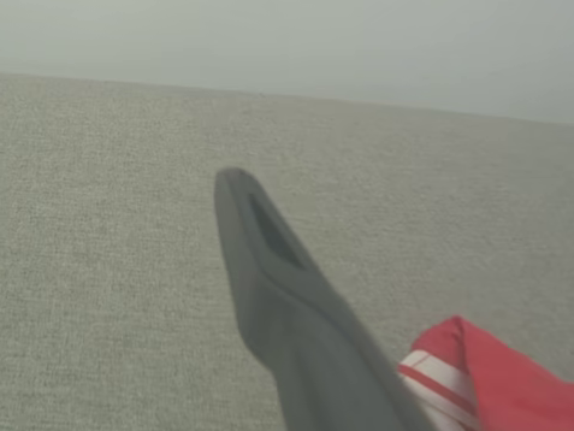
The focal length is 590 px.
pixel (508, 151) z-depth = 46.8 cm.
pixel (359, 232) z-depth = 33.7 cm.
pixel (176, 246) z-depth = 29.3 cm.
